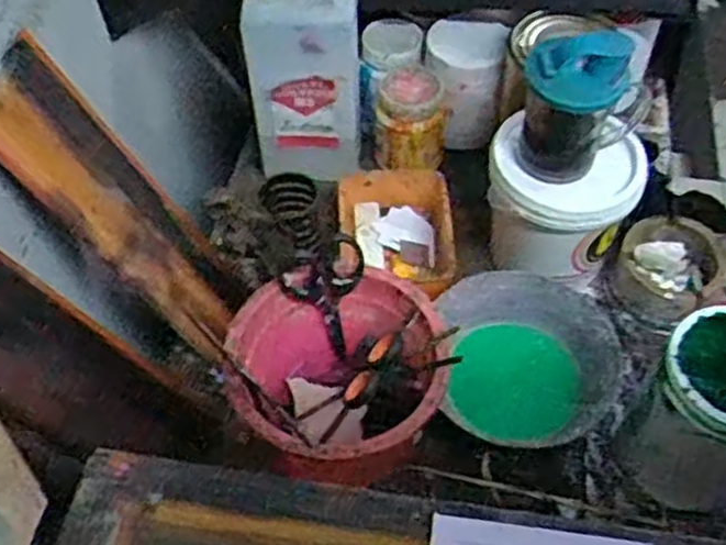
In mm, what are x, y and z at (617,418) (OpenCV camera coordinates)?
(194, 111, 628)

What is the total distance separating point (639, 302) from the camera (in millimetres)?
704

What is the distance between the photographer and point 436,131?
2.544 feet

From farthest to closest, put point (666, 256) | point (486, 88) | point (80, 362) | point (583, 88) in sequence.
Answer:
point (486, 88) → point (666, 256) → point (583, 88) → point (80, 362)

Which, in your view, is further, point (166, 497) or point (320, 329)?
point (320, 329)

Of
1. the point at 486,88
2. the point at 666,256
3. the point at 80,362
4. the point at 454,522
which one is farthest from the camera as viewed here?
the point at 486,88

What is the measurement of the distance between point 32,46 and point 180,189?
0.25m

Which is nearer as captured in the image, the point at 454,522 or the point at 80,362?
the point at 454,522

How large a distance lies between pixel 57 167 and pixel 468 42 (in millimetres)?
388

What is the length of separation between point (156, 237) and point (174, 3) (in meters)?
0.20

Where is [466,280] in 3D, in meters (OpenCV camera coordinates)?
(0.085, 0.007, 0.684)

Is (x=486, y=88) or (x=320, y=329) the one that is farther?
(x=486, y=88)

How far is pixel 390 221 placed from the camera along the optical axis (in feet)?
2.56

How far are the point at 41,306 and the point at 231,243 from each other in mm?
151

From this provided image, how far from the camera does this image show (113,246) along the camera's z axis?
59.4cm

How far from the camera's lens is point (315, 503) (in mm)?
482

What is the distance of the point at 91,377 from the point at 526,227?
0.35m

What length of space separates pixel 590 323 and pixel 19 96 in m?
0.45

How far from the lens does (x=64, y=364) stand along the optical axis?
523mm

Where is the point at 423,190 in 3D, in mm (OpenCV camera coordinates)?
(56, -76, 773)

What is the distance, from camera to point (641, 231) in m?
0.71

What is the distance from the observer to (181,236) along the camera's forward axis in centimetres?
66.6

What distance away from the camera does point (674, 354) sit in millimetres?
551
